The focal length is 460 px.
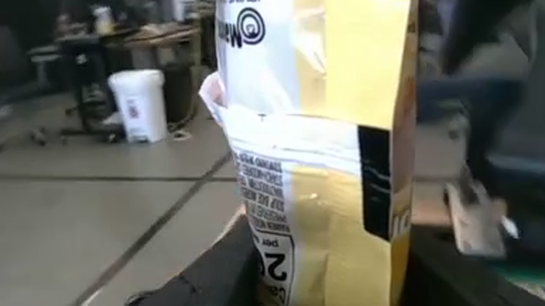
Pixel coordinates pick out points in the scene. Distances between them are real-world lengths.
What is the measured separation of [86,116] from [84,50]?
2.096 ft

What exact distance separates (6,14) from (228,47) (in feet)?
17.332

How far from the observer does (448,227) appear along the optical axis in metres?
0.581

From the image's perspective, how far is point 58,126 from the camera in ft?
15.574

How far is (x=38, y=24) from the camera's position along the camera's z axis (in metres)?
4.593

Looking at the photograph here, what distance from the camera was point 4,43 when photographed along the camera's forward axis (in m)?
4.294

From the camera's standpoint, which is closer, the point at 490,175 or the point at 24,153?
the point at 490,175

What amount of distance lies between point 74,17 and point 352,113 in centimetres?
455.3

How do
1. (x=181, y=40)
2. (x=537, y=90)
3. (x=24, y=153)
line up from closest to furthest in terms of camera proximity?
(x=537, y=90) → (x=24, y=153) → (x=181, y=40)

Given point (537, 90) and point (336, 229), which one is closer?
point (336, 229)

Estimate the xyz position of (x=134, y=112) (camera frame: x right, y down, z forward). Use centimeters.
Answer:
(-118.6, -35.1, 397.8)

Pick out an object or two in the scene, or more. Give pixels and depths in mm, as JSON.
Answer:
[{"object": "packet", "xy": [315, 112], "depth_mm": 71}]

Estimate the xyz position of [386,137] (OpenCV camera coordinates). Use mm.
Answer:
(17, -2, 68)

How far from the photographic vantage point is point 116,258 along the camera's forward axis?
7.644 ft

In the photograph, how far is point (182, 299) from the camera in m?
0.067

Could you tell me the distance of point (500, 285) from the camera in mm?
70

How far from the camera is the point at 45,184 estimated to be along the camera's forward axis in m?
3.435

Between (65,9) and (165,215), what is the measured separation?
241.2cm
